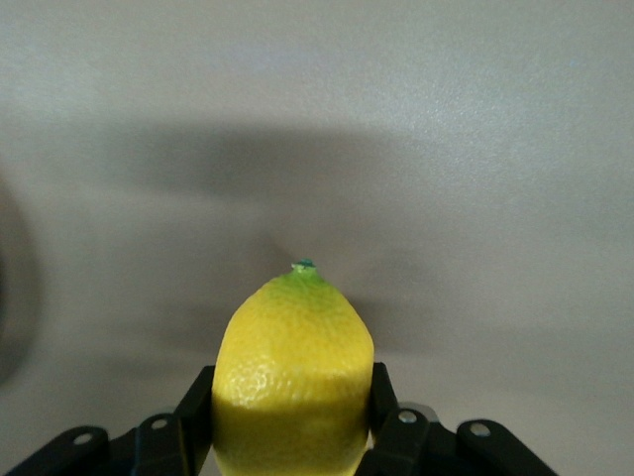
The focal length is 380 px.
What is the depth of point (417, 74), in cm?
17.1
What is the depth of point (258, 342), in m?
0.120
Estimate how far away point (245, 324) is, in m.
0.127
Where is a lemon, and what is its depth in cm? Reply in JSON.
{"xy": [293, 374], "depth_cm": 11.3}
